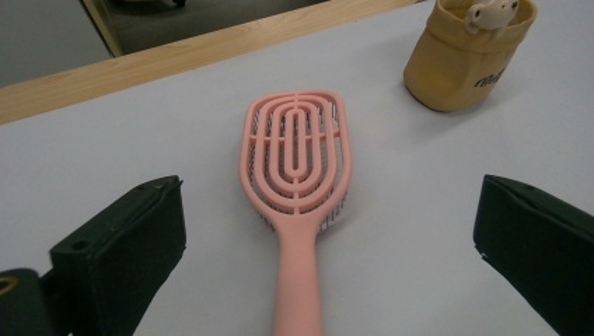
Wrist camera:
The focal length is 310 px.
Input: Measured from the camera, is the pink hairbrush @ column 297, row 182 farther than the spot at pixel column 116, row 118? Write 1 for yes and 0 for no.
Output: 0
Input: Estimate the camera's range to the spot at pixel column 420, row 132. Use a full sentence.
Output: The spot at pixel column 420, row 132 sits 260 mm from the camera.
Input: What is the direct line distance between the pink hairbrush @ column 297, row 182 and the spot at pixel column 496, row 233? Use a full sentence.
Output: A straight line from the pink hairbrush @ column 297, row 182 to the spot at pixel column 496, row 233 would be 122 mm long.
